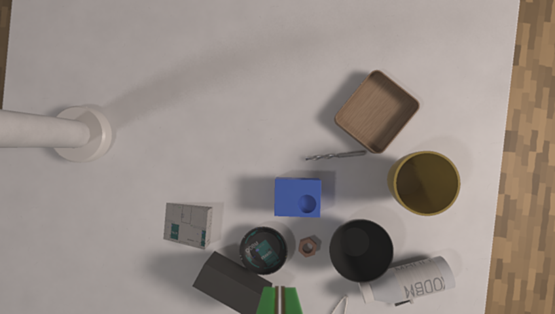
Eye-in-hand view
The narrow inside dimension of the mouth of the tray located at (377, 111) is 8.7 centimeters.
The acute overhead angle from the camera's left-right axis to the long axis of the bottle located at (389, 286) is 16°.
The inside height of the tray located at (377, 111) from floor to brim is 1.7 centimeters.
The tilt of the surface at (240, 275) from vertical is 0°.
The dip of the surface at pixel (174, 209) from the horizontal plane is 22°.
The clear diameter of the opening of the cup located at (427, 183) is 7.9 centimeters.
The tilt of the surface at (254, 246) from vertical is 90°.
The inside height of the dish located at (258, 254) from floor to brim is 1.7 centimeters.
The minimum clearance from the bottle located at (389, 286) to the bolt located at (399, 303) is 1.1 centimeters.
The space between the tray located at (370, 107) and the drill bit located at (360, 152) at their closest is 0.5 centimeters.
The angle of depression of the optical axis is 87°.
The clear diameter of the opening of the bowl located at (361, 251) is 8.7 centimeters.
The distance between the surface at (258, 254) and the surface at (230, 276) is 6.5 centimeters.
